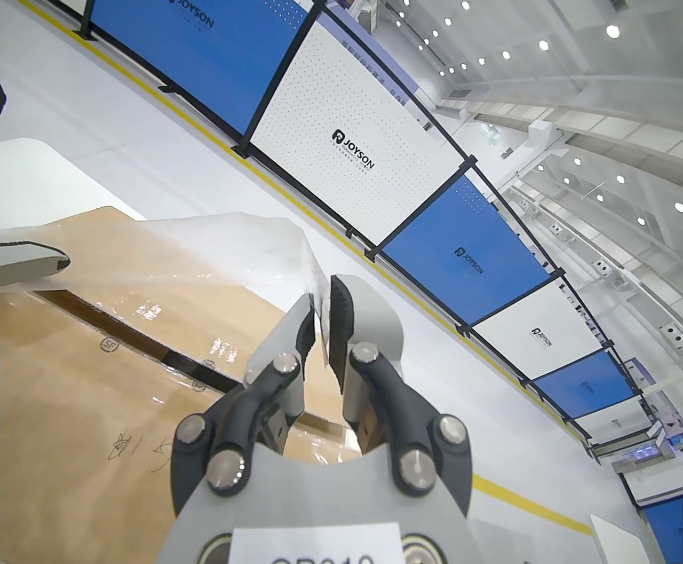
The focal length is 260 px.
How much is the distance from the surface at (439,292) to the surface at (556,404)?
It comes to 2.50 m.
What's the depth of the surface at (556,404) in this frame?
3.32 m or so.
Let me know the depth of the surface at (279,121).
The camera is 2.03 m from the surface at (279,121).
Estimate the distance from the camera to the surface at (439,292).
Roughly 2.77 m from the viewpoint.
Where along the depth axis is the surface at (537,318), counting from the camera?
Looks like 2.67 m.
